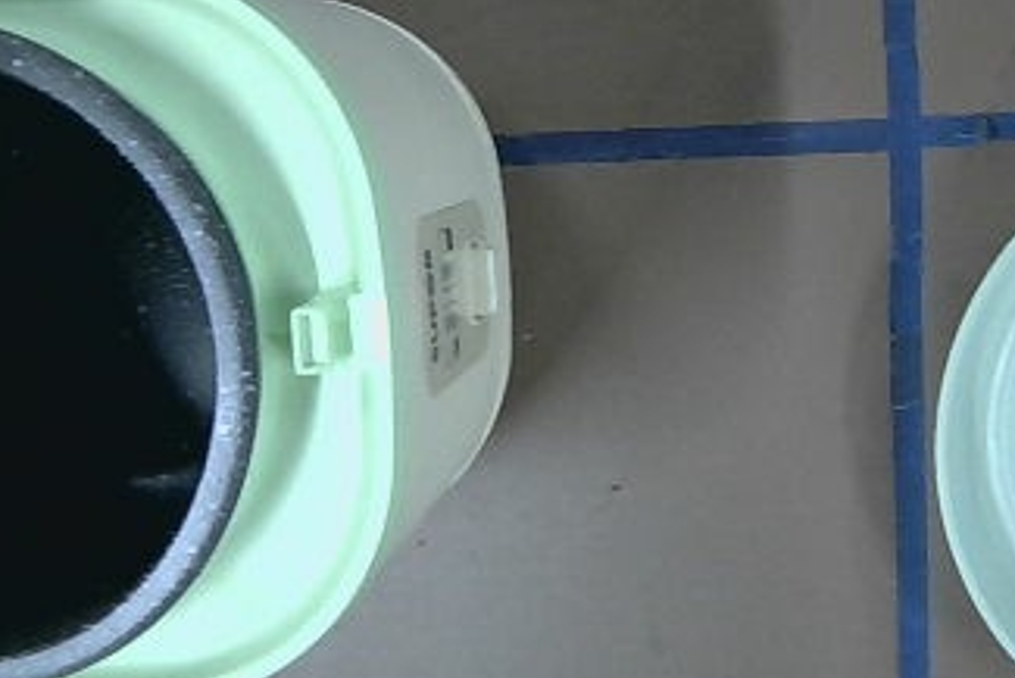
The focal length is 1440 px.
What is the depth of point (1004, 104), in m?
0.437
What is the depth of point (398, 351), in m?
0.303
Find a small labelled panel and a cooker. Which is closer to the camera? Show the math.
Small labelled panel: pixel (445, 298), depth ≈ 34.6 cm
Cooker: pixel (32, 342), depth ≈ 41.2 cm
Comparison: 34.6 < 41.2
Closer to the camera: small labelled panel
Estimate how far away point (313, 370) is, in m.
0.291
